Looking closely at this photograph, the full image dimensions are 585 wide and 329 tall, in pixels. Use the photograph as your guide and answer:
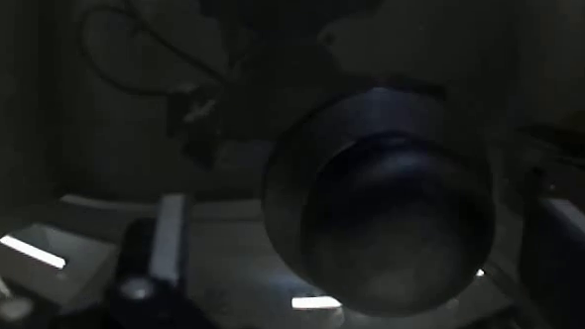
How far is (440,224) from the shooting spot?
15.6cm

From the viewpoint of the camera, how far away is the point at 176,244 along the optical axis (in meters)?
0.14

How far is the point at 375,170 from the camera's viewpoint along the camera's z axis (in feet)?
0.50

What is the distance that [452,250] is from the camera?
0.16 metres

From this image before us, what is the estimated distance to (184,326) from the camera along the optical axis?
109 millimetres

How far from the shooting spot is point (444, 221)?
0.16 m

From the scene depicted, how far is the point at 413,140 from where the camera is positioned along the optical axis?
0.16 meters
